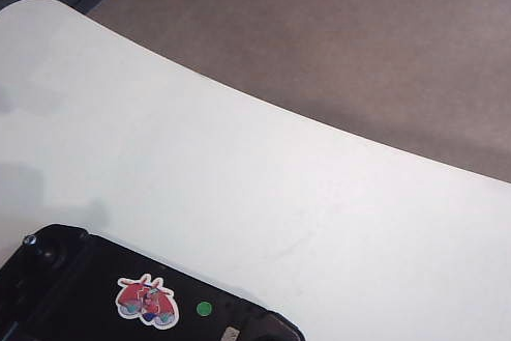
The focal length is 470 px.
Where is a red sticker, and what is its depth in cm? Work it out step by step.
Position in the image: (148, 300)
Endpoints: (119, 290), (178, 309)
Span in pixels = sqrt((178 - 119)^2 + (309 - 290)^2) = 62 px
Actual span ≈ 4.3 cm
Distance from the camera = focal length * actual span / span in pixels = 470 * 4.3 / 62 = 32.6 cm
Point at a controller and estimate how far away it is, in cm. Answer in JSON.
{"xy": [125, 324], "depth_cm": 30.5}
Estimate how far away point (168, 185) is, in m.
0.399
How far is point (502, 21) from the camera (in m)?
1.633
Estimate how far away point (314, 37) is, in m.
1.690
